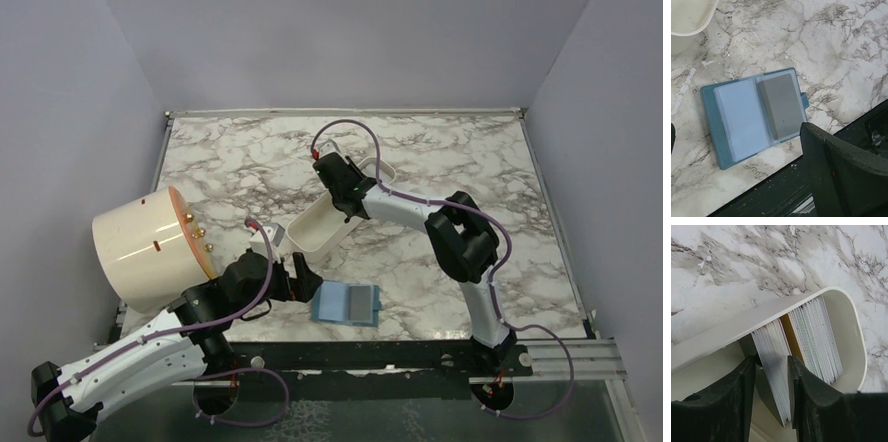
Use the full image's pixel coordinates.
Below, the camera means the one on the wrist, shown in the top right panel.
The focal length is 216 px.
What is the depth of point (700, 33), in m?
0.27
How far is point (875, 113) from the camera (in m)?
0.43
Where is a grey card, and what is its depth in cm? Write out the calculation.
Position in the image: (781, 105)
Edge pixels: (775, 77), (791, 134)
Apparent size = √((791 − 775)² + (134 − 77)²) = 59 px
True size ≈ 8.5 cm
Depth = focal length × true size ÷ apparent size = 216 × 8.5 ÷ 59 = 31.1 cm
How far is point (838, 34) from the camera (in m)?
0.40
